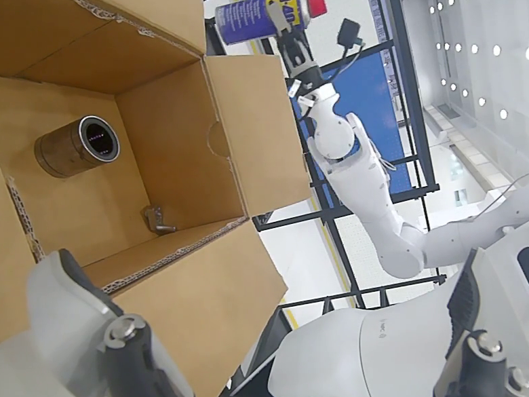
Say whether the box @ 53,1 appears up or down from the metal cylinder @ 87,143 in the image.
up
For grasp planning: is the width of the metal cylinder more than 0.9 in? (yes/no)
Yes.
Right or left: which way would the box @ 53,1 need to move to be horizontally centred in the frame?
right
